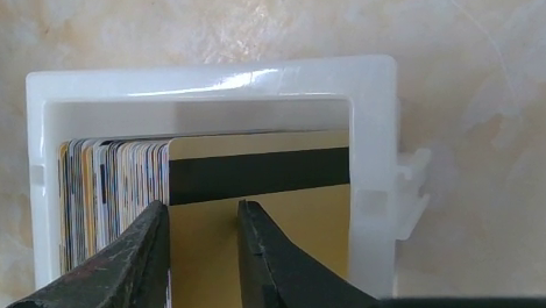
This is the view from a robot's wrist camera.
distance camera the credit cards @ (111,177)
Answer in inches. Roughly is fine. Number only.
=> 6
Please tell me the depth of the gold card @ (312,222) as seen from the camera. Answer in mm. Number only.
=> 159
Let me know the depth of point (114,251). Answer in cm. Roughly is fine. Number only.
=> 10
